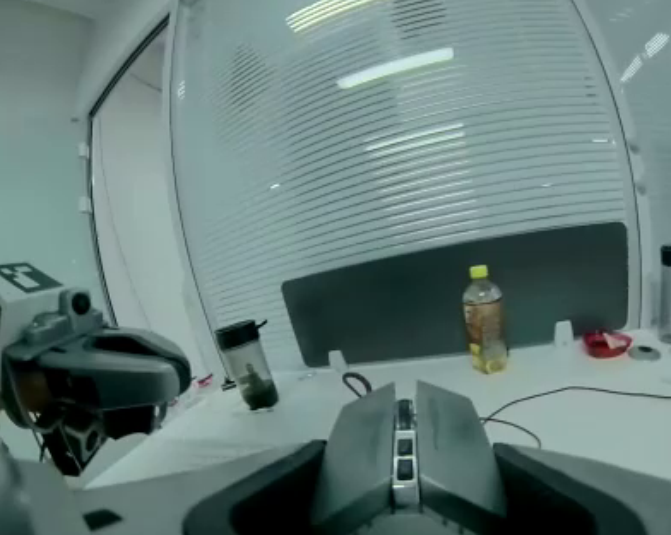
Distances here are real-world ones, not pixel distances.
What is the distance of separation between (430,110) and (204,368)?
7.192 ft

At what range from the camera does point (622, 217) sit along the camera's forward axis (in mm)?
342

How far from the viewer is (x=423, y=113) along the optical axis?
0.531 metres

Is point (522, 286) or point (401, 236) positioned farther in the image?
point (401, 236)

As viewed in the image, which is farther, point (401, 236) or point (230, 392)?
point (230, 392)

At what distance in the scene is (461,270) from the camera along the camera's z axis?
48.1cm

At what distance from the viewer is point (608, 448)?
13.5 cm

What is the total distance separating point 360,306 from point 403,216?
22.9 centimetres

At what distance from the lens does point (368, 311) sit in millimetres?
581

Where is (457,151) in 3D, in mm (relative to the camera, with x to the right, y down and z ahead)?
(248, -262, 505)

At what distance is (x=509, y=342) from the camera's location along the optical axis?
0.447m

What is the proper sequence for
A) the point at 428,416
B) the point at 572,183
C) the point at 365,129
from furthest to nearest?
the point at 365,129 > the point at 572,183 > the point at 428,416

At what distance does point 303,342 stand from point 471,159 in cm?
59.5

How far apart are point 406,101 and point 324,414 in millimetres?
691

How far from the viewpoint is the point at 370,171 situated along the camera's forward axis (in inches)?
23.48

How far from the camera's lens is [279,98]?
2.275 ft

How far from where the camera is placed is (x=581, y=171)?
38.4cm

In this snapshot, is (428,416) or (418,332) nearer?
(428,416)

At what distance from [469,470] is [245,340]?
53.7 cm

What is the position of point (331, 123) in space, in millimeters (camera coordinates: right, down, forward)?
(-22, -357, 633)

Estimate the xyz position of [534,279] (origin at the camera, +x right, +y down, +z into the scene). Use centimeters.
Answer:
(39.1, 0.9, 41.4)

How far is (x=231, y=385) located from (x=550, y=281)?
861 millimetres

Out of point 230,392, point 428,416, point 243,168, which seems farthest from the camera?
point 243,168
